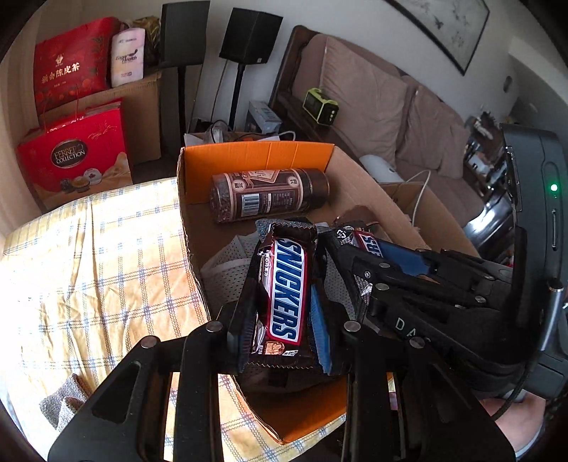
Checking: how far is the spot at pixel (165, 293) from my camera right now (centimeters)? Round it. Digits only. 21
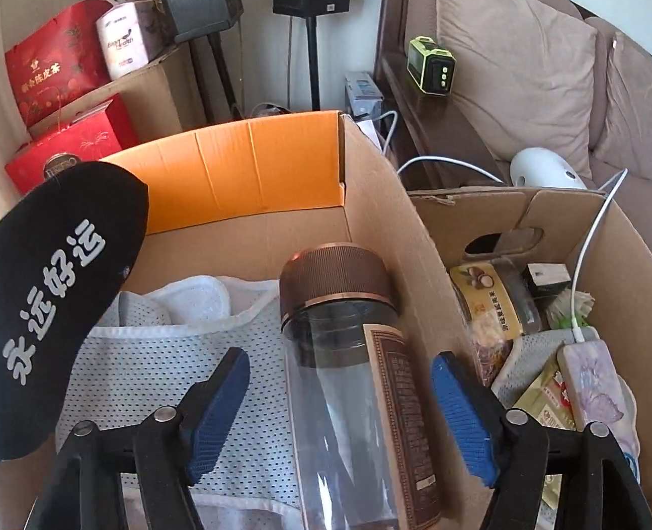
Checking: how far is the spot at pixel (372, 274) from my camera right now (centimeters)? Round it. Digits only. 16
